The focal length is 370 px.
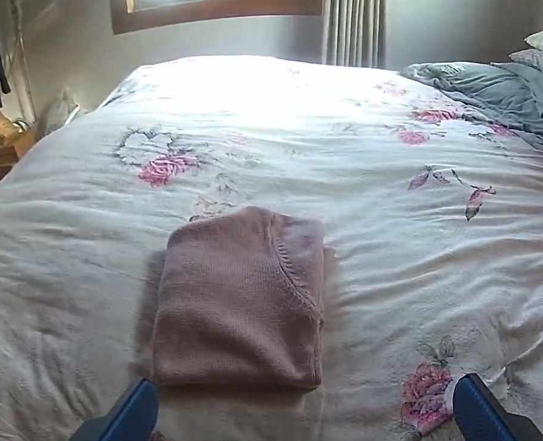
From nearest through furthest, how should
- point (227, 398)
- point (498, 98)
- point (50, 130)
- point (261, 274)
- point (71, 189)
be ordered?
1. point (227, 398)
2. point (261, 274)
3. point (71, 189)
4. point (498, 98)
5. point (50, 130)

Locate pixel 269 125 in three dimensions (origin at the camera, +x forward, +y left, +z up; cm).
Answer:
(91.6, 0.8, 24.1)

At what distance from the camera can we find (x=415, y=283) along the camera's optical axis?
0.486 meters

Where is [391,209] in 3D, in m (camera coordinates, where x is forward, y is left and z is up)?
(0.637, -0.213, 0.023)

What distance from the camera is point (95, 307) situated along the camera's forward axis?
1.552 ft

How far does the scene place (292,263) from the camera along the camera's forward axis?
18.96 inches

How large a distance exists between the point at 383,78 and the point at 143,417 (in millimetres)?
1497

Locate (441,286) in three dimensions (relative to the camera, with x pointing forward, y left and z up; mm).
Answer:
(483, -243, -90)

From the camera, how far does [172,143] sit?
0.833 metres

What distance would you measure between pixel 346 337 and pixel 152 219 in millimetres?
381

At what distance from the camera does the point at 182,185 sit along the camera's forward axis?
705 mm

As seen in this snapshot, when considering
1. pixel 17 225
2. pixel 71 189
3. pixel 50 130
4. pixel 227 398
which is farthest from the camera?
pixel 50 130

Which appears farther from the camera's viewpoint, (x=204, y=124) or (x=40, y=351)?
(x=204, y=124)

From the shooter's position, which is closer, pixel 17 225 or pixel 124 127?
pixel 17 225

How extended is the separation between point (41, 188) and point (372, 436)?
796mm

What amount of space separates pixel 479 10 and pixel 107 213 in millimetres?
2279

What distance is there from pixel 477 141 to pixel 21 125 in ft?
10.018

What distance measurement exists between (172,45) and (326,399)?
7.889 feet

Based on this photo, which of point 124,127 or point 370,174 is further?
point 124,127

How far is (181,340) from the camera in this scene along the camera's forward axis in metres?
0.418

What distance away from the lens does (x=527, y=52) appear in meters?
1.092

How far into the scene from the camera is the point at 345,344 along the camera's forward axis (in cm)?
42.8

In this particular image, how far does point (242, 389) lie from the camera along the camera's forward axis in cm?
39.9
